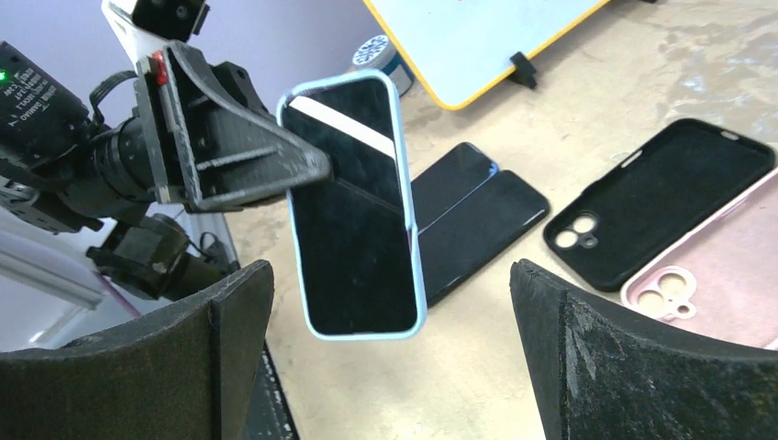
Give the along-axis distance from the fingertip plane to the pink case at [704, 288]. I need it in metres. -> around 0.043 metres
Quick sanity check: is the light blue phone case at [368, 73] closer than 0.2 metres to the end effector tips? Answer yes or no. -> yes
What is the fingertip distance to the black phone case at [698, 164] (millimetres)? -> around 271 millimetres
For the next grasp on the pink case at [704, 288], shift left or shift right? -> right
